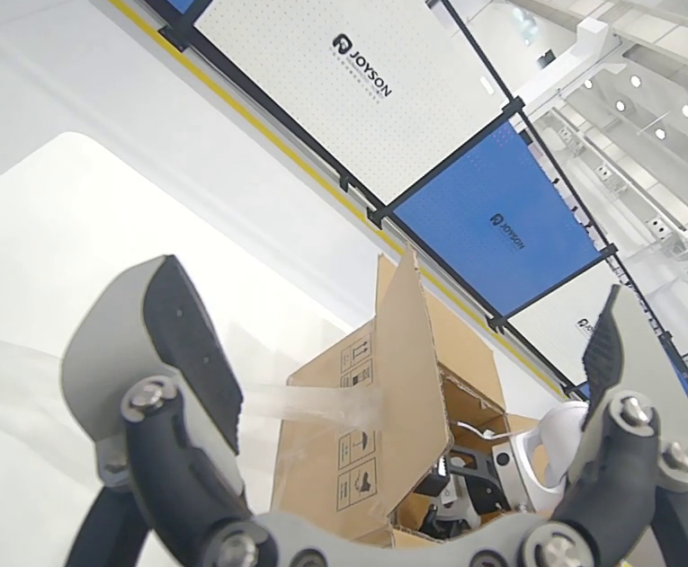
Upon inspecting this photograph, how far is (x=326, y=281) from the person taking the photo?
2024 mm

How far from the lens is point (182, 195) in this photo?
5.313ft

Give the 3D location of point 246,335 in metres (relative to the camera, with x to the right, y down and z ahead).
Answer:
(-0.126, 0.069, 0.586)

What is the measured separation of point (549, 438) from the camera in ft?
1.454

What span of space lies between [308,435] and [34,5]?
76.42 inches

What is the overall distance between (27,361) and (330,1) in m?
2.214

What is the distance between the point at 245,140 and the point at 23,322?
192.4 cm

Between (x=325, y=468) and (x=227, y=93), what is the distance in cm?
228.0

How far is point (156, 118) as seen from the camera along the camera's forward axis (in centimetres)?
175.4

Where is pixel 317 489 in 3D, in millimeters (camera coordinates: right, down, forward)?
(-25, 197, 419)

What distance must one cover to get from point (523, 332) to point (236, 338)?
342.2cm

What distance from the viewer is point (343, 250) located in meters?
2.303

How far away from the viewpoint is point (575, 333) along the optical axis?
3.523m

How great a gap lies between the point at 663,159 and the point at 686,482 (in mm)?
8232

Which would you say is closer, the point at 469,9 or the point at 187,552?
the point at 187,552

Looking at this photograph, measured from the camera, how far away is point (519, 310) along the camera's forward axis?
3372 mm

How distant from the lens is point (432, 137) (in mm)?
2483

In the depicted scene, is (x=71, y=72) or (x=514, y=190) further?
(x=514, y=190)

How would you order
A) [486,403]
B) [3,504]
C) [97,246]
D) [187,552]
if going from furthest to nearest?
[486,403]
[97,246]
[3,504]
[187,552]

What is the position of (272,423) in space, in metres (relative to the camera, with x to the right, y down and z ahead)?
(-0.085, 0.169, 0.532)

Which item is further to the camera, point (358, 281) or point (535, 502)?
point (358, 281)

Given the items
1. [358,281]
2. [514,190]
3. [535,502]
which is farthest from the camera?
[514,190]

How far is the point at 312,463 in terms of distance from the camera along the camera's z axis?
447 millimetres
